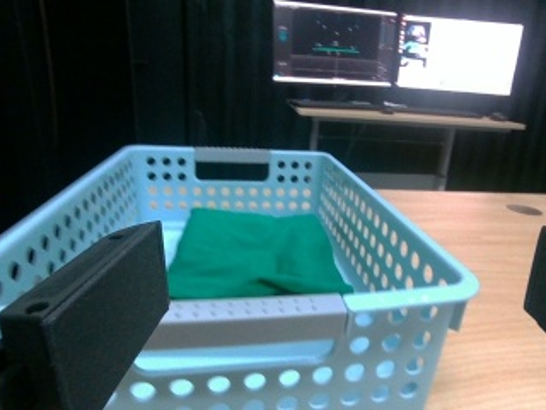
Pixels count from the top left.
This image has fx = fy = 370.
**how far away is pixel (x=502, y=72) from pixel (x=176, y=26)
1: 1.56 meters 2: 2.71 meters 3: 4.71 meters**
1

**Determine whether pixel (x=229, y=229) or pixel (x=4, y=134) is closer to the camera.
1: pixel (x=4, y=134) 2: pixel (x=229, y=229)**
2

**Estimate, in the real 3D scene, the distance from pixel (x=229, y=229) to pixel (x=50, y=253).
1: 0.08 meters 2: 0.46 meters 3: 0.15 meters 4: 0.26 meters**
3

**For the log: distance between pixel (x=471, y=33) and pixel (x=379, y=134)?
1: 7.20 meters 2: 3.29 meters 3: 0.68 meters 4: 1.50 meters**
3

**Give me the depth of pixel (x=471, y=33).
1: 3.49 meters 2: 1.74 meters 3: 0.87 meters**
2

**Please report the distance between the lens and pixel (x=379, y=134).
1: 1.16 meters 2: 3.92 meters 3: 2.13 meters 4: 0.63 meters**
3

